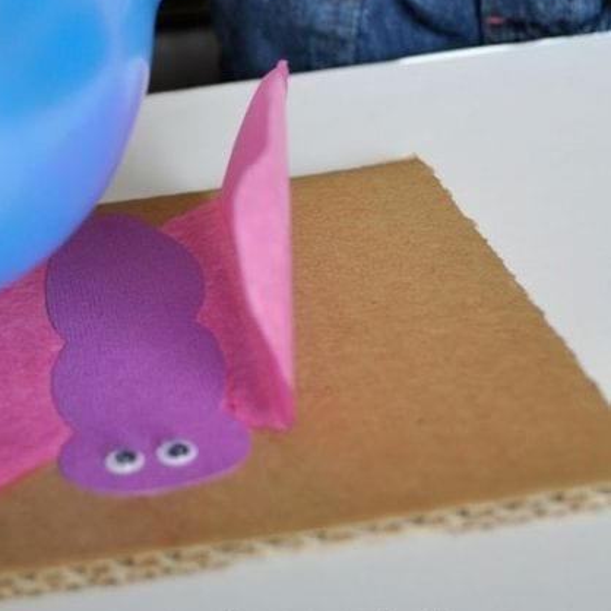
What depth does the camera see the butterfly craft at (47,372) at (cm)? 67.1 centimeters
